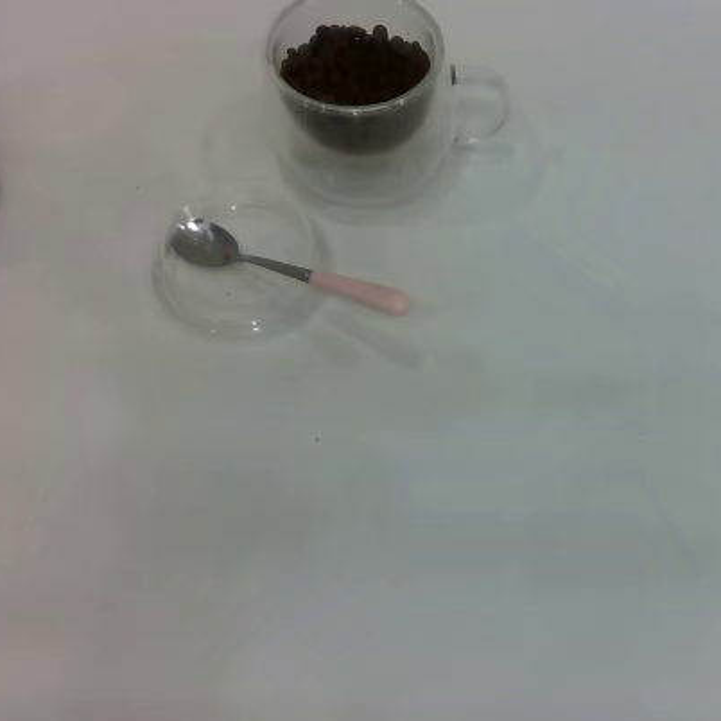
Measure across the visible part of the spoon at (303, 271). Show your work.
Actual span ≈ 12.6 cm
Edges: (173, 235), (410, 302)
Span in pixels = √((410 - 173)² + (302 - 235)²) = 246 px
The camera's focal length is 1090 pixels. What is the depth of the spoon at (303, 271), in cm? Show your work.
Depth = focal length × actual span / span in pixels = 1090 × 12.6 / 246 = 55.8 cm
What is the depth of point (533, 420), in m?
0.524
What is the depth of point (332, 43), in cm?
55.5
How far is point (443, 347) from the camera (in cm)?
54.1
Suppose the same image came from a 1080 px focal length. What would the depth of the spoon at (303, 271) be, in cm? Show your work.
Depth = focal length × actual span / span in pixels = 1080 × 12.6 / 246 = 55.3 cm
